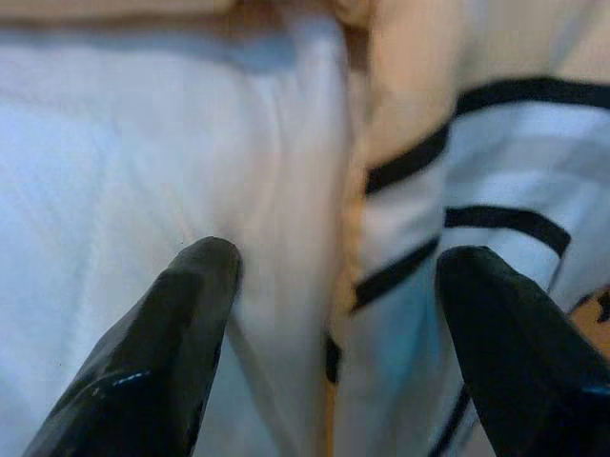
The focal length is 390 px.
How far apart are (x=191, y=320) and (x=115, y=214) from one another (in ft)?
0.160

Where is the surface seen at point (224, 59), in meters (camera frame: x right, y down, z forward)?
(-0.021, -0.043, 0.097)

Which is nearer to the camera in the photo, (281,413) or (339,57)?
(339,57)

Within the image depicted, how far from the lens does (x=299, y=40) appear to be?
0.305 ft

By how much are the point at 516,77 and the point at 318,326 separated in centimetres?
7.6

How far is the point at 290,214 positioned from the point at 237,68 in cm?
3.9

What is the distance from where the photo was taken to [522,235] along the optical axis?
101 mm

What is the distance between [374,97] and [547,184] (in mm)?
54

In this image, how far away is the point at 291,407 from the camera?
113 mm

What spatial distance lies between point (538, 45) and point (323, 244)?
0.215 ft

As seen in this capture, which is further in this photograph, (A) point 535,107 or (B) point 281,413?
(B) point 281,413

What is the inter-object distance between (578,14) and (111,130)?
113mm

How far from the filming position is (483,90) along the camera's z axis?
0.083m

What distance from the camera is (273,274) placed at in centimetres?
10.2

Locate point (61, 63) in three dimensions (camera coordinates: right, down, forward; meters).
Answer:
(-0.061, -0.042, 0.096)

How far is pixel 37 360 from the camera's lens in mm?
104

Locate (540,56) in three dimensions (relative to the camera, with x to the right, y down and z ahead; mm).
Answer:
(52, -38, 85)

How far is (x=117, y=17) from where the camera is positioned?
89 millimetres

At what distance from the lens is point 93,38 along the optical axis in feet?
0.306

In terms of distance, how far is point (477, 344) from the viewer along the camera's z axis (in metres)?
0.081
